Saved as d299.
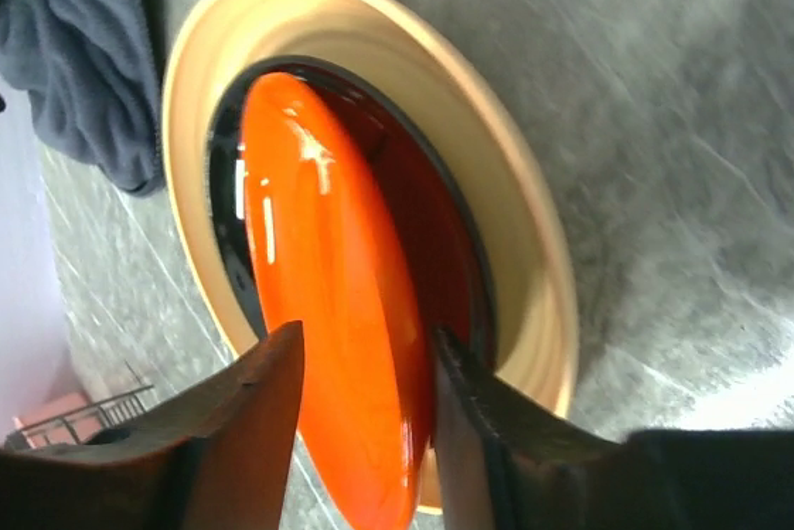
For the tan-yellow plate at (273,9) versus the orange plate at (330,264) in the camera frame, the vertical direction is up.
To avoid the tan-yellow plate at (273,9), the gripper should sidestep right.
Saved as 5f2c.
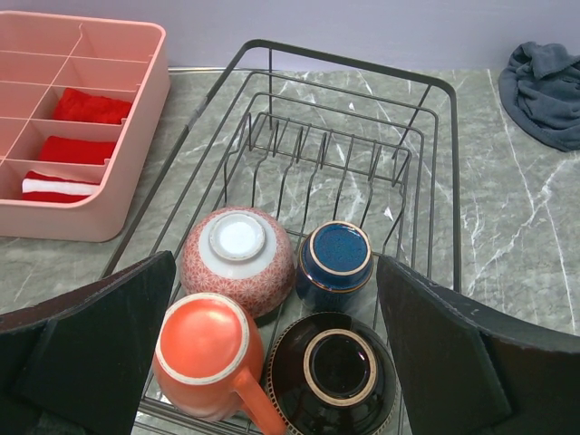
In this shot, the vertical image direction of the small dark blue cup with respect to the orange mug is up.
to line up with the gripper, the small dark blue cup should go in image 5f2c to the left.
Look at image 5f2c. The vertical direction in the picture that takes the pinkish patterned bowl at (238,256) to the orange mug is down.
